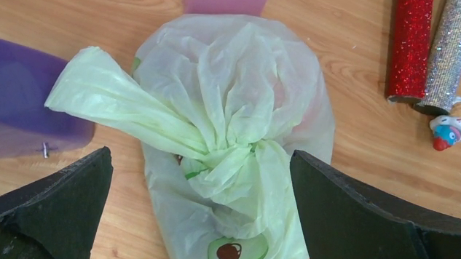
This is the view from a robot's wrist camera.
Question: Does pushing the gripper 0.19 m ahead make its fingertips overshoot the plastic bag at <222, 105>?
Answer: yep

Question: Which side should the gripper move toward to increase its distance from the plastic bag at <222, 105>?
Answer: left

